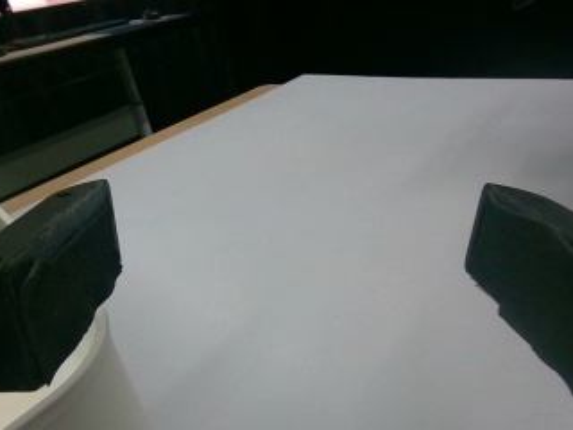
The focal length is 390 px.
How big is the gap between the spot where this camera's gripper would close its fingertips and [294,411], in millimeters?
105

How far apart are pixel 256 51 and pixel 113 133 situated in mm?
798

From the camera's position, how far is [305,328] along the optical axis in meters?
0.21

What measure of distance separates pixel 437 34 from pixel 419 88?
2.390ft

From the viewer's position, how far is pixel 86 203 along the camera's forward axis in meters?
0.08

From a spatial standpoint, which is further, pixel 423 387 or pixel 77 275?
pixel 423 387

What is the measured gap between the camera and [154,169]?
1.396 feet

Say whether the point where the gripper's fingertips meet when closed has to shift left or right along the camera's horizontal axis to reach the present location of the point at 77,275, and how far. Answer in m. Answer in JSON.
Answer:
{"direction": "left", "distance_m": 0.046}

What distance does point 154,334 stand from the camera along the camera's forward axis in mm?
220

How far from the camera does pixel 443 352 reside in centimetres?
19.1

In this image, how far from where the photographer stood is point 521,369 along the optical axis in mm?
178

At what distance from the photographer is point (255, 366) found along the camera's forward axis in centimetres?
19.6

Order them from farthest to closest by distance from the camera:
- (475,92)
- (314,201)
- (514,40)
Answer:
(514,40), (475,92), (314,201)

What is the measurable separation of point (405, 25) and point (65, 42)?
1.12 m

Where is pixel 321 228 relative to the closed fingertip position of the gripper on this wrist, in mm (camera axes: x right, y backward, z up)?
(22, -178, -8)

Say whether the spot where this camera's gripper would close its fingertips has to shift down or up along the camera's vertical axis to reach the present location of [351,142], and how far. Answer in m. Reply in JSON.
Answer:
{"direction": "up", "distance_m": 0.079}

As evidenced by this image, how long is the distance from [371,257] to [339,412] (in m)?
0.11

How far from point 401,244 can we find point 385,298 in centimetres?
5.2

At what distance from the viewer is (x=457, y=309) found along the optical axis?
21.1 cm

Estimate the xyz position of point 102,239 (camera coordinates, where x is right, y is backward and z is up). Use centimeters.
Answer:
(-4.2, -8.7, -0.6)

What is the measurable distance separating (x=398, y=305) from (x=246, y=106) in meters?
0.44

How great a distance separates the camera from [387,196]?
318 millimetres

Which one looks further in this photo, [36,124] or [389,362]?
[36,124]

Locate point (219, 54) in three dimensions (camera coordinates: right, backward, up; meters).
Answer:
(-0.454, -2.593, 1.081)

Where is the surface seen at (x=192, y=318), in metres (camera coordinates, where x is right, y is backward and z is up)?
(-0.056, -0.228, -0.061)

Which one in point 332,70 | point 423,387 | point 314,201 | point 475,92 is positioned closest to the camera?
point 423,387

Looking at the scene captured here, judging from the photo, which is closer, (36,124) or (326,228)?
(326,228)
